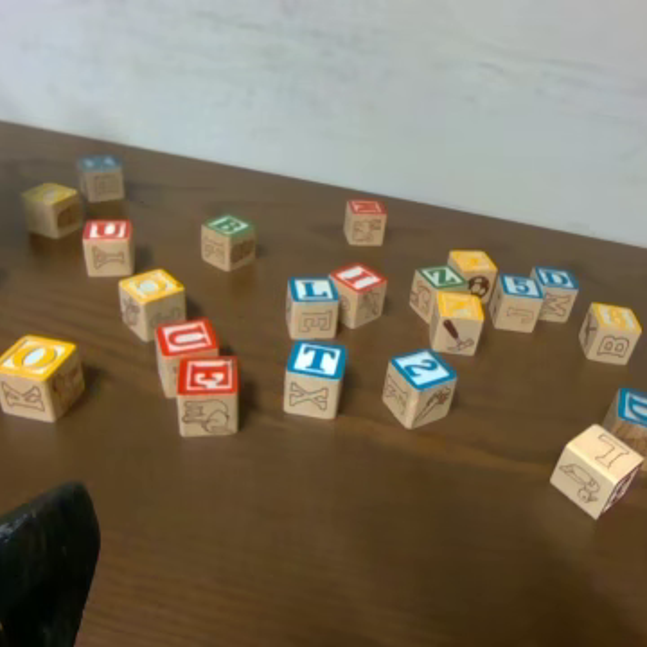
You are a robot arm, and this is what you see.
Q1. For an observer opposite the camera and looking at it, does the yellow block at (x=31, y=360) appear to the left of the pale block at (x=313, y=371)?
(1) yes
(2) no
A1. 2

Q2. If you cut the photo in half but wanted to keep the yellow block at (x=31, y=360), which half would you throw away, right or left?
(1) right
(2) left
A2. 1

